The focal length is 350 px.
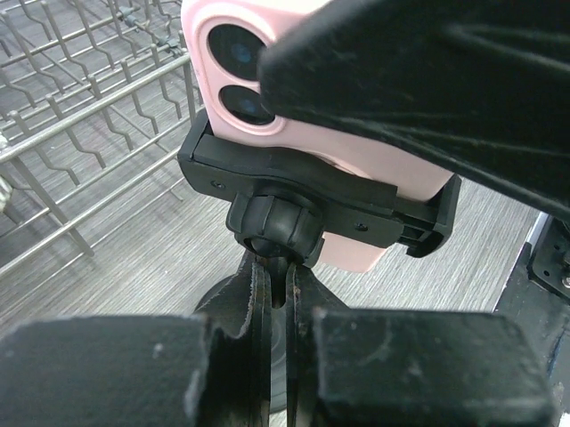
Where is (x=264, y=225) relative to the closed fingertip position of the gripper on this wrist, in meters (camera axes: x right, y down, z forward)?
(-0.003, -0.015, -0.040)

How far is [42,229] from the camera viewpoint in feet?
1.003

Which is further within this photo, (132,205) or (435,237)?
(132,205)

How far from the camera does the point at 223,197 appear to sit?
126 millimetres

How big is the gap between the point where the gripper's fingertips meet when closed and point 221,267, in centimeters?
17.4

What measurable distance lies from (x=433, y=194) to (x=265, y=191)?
0.169ft

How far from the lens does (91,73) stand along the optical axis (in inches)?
15.97

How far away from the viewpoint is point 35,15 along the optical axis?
43.9 cm

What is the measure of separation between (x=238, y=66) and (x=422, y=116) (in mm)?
46

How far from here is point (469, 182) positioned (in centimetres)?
41.1

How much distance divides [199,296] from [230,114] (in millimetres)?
226

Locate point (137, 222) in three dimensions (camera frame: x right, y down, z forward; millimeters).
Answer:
(-137, 7, 323)

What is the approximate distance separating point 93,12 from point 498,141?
55.6 cm

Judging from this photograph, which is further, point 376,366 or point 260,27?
point 260,27

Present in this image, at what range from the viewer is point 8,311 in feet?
0.880

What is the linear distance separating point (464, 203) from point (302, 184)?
13.76 inches

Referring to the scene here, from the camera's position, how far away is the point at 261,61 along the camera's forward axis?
0.224ft

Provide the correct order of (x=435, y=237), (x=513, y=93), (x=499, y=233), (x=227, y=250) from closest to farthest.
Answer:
(x=513, y=93), (x=435, y=237), (x=227, y=250), (x=499, y=233)

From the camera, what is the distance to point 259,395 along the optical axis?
6.5 centimetres

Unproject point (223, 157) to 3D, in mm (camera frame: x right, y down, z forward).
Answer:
(-20, -18, 110)

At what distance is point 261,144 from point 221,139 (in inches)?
0.53

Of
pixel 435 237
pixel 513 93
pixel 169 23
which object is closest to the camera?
pixel 513 93

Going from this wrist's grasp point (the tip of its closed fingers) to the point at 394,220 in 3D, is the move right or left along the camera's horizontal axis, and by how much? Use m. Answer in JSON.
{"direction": "right", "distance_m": 0.037}

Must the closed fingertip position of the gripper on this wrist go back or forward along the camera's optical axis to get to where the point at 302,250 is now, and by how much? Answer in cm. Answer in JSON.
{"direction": "back", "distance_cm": 3.6}

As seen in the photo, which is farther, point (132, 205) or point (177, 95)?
point (177, 95)

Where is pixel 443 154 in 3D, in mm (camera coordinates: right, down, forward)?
(31, -12, 69)

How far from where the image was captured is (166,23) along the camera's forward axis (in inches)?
18.73
